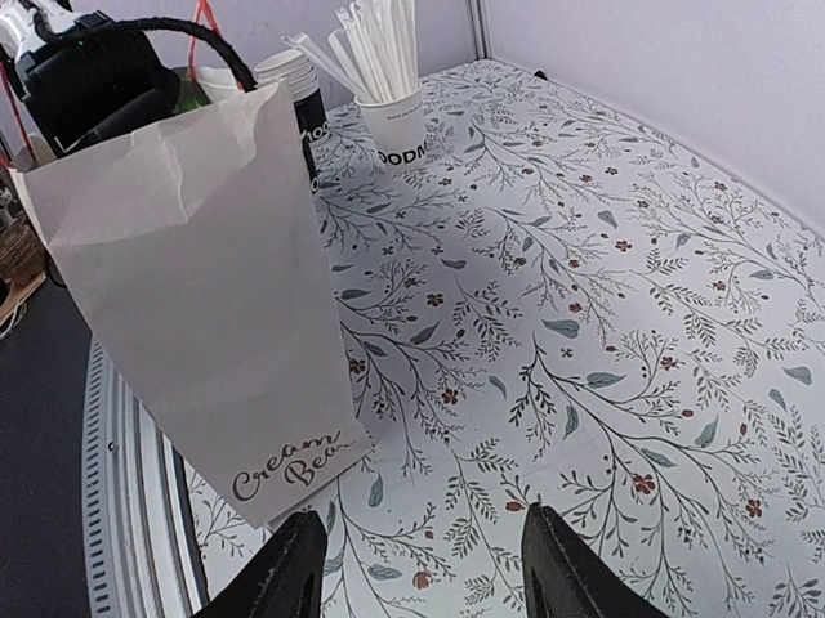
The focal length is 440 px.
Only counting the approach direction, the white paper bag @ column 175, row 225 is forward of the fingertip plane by 0.091 meters.
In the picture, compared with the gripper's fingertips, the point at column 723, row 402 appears higher.
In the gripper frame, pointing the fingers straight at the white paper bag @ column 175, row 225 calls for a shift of 0.095 meters left and 0.050 meters up.
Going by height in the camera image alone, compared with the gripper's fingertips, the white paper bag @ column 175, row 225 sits higher.
